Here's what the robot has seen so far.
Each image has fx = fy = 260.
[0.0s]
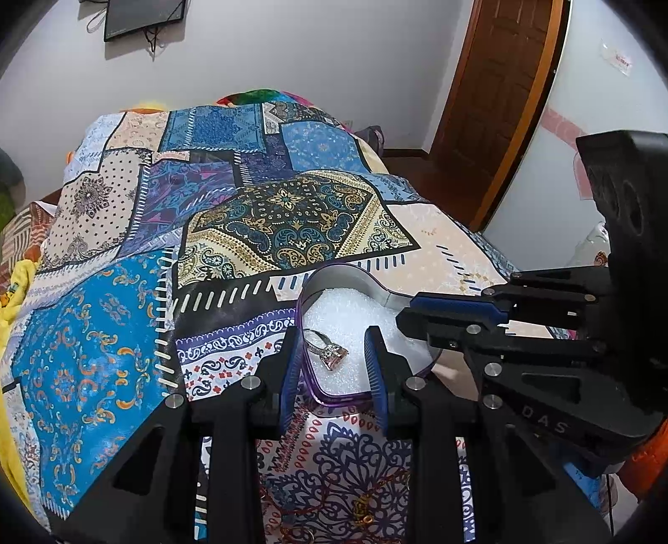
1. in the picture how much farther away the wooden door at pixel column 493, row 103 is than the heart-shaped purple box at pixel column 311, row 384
1133 millimetres
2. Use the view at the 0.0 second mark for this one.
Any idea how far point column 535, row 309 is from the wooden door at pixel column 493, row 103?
1933 millimetres
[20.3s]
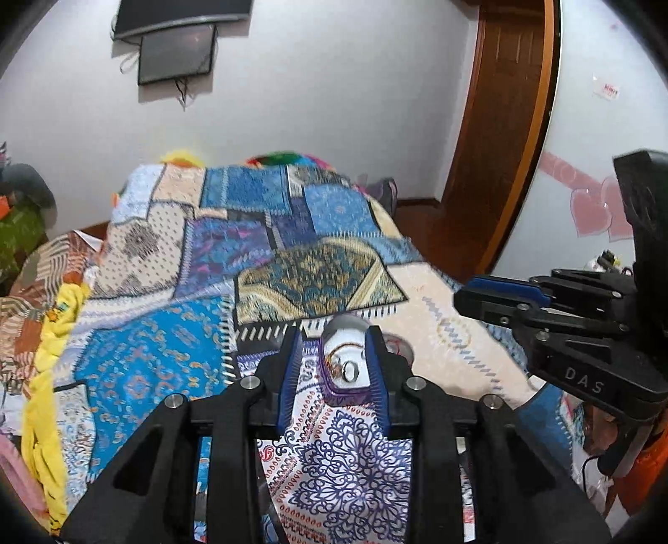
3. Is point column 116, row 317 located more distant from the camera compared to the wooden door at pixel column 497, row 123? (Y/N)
N
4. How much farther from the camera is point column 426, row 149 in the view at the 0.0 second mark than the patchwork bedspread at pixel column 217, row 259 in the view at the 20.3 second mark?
1556 millimetres
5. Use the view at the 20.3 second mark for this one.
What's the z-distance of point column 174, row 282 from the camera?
420 millimetres
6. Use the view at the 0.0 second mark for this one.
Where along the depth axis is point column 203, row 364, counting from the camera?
151 millimetres
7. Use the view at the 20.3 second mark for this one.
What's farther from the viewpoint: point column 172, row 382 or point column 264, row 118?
point column 264, row 118
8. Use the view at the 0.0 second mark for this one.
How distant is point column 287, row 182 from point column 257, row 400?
259 millimetres
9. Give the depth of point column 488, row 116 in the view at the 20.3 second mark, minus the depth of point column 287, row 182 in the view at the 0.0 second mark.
1163 millimetres
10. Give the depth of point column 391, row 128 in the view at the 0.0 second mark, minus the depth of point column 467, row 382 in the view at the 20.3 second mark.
1481 millimetres
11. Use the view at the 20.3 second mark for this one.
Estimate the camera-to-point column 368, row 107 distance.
1431 millimetres
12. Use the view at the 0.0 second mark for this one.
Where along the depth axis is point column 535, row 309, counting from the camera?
105 millimetres
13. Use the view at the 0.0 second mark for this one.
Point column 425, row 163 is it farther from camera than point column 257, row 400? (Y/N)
Y
